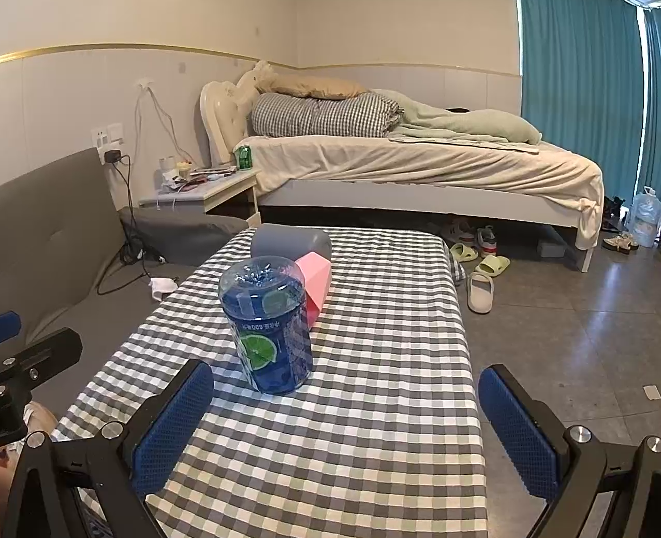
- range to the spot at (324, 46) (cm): 250
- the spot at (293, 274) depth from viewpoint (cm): 26
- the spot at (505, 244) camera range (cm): 169
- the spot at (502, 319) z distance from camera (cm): 112
